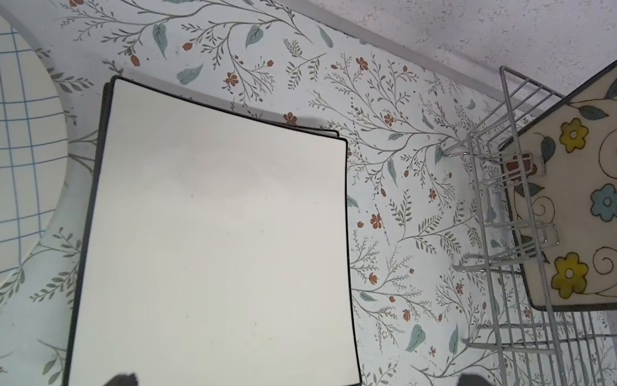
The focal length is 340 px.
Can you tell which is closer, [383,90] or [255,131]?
[255,131]

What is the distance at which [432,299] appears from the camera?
40.0cm

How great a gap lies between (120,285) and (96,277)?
15 mm

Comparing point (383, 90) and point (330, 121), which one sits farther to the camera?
point (383, 90)

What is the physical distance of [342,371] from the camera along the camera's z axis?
0.283 metres

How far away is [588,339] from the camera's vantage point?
522mm

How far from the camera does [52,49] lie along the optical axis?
267 millimetres

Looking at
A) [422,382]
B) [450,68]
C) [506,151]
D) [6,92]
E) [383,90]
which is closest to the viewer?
[6,92]

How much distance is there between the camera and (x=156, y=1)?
12.70 inches

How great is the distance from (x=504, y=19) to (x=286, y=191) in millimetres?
434

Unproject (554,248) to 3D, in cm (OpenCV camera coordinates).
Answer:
(28.8, 6.2, 40.8)

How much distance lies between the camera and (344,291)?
31.1cm

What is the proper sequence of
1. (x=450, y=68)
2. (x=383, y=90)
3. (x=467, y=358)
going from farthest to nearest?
(x=450, y=68)
(x=383, y=90)
(x=467, y=358)

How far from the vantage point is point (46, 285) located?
0.746 ft

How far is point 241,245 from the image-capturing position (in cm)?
28.4

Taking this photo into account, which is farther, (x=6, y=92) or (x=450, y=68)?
(x=450, y=68)

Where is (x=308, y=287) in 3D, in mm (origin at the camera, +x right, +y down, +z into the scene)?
(-1, 78, 298)

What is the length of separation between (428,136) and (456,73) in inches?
6.15

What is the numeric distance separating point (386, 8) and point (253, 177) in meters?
0.331

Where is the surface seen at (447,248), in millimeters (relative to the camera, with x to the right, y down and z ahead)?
(174, 67, 435)

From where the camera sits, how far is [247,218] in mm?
292

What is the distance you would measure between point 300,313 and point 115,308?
0.461 ft

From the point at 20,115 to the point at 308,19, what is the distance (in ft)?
1.019
